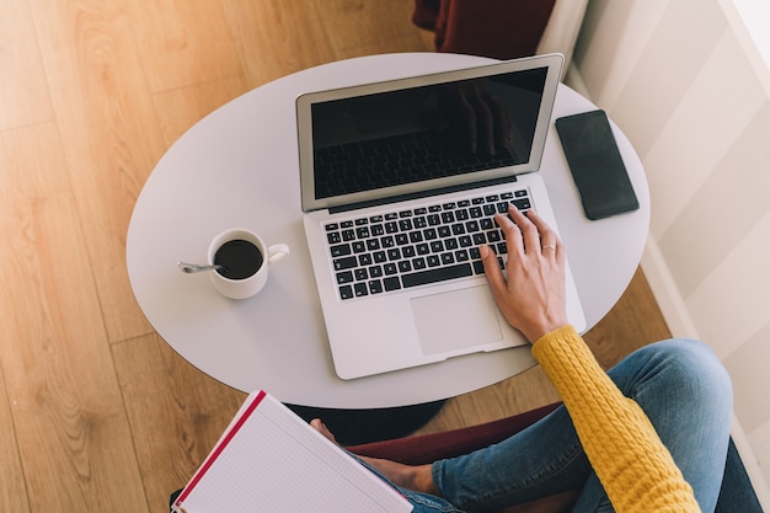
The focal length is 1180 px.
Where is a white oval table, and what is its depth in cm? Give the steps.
Location: (289, 304)
Edge pixels: (127, 249), (643, 245)
Span in pixels = √((643 − 127)² + (249 − 245)²) = 516 px
Physical span ≈ 65.6 cm
Depth = focal length × physical span / span in pixels = 1180 × 65.6 / 516 = 150.0 cm
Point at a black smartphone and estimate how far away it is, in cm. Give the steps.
Location: (595, 165)
Edge pixels: (576, 115), (616, 214)
Span in pixels = √((616 − 576)² + (214 − 115)²) = 107 px
Physical span ≈ 14.3 cm
Depth = focal length × physical span / span in pixels = 1180 × 14.3 / 107 = 157.7 cm
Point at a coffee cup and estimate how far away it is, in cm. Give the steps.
Location: (241, 262)
Edge pixels: (212, 282), (284, 244)
Span in pixels = √((284 − 212)² + (282 − 244)²) = 81 px
Physical span ≈ 9.9 cm
Depth = focal length × physical span / span in pixels = 1180 × 9.9 / 81 = 144.2 cm
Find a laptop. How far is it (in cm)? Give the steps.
Location: (422, 207)
Edge pixels: (365, 374), (466, 69)
Span in pixels = √((466 − 365)² + (374 − 69)²) = 321 px
Physical span ≈ 39.6 cm
Depth = focal length × physical span / span in pixels = 1180 × 39.6 / 321 = 145.6 cm
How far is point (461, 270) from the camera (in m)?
1.469
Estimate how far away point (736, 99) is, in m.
1.730
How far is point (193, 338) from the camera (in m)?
1.437
